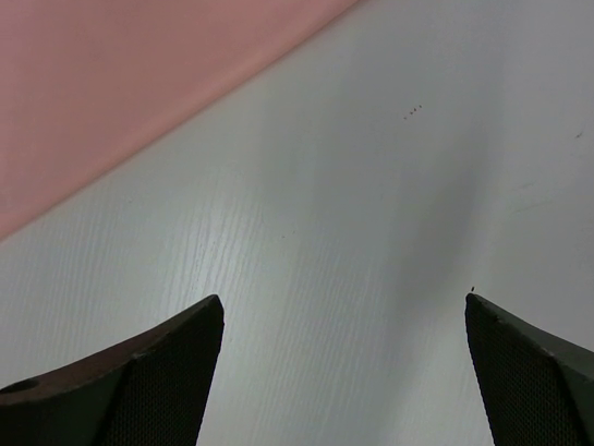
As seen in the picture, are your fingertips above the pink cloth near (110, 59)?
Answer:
no
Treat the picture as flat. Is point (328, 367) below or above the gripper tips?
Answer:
below
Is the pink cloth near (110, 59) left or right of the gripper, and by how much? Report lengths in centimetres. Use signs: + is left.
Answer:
15.8
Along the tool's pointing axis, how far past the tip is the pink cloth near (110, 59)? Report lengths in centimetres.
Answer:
20.2
